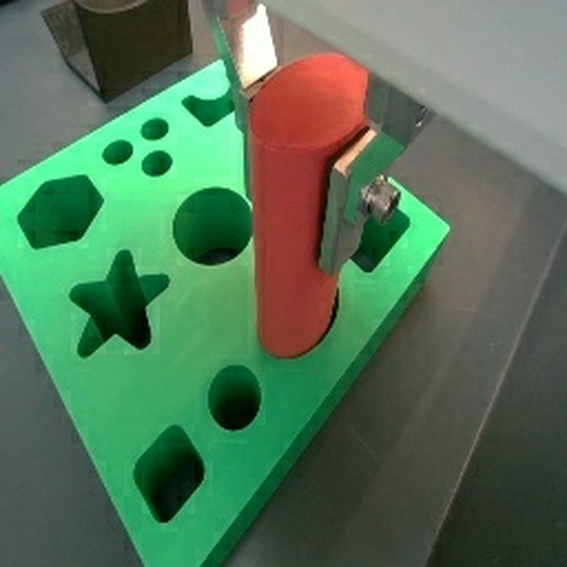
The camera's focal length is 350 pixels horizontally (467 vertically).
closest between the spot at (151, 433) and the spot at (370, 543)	the spot at (151, 433)
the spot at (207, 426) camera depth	6.7in
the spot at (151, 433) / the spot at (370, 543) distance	5.1in
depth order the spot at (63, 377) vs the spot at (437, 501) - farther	the spot at (437, 501)
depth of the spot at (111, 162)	10.5in
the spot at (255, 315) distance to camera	7.9in
